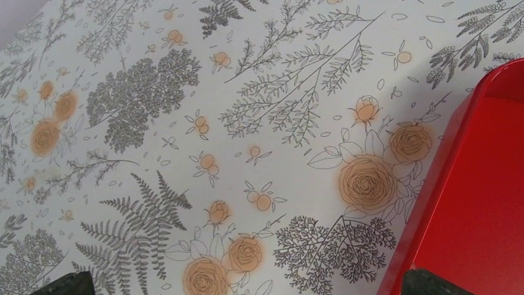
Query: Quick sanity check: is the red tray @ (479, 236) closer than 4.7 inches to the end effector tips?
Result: no
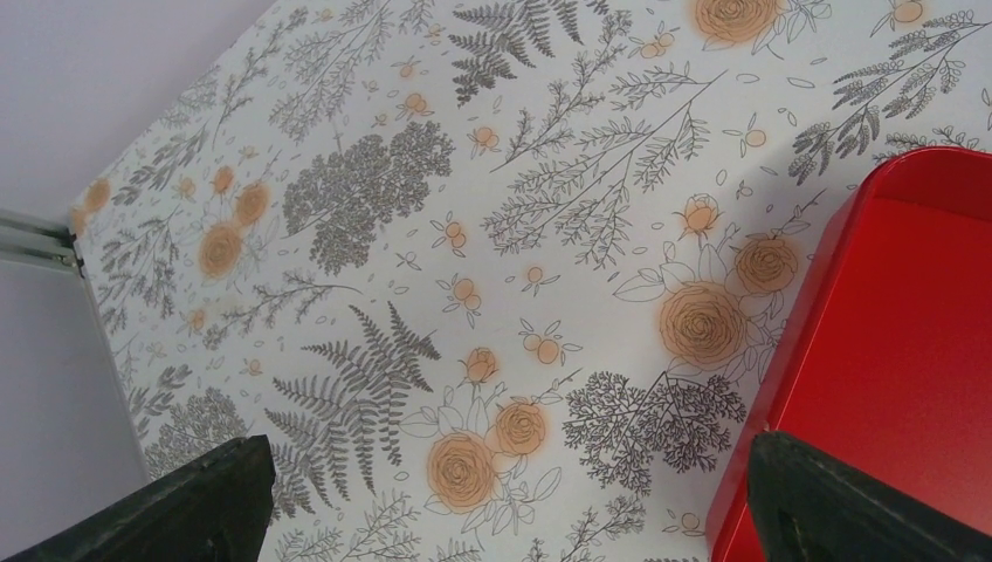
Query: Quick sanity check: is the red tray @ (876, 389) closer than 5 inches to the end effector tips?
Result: no
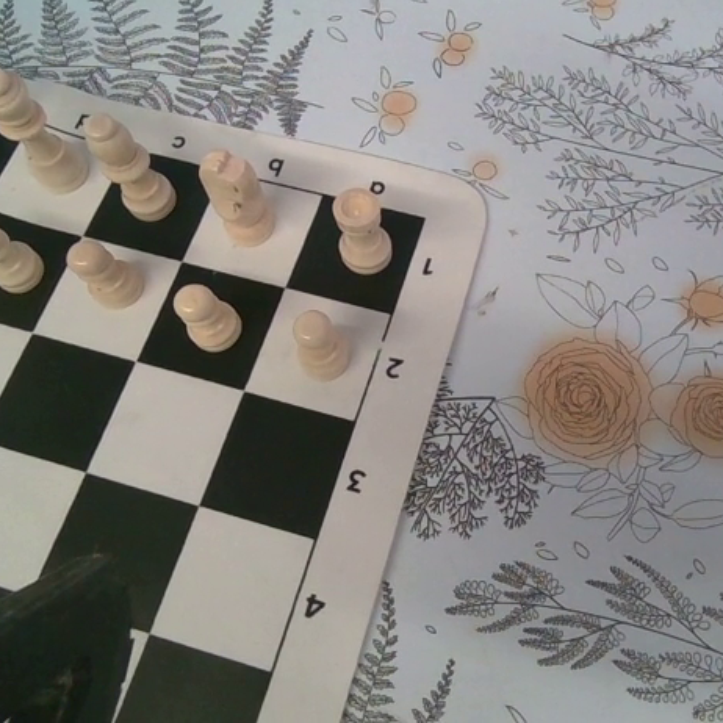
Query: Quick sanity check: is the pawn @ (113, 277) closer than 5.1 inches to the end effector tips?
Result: no
